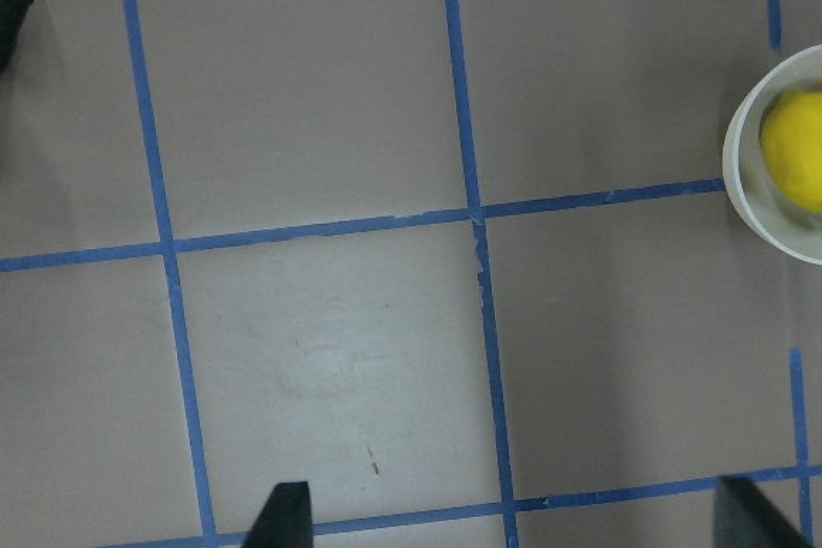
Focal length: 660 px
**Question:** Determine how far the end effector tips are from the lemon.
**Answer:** 40.1 cm

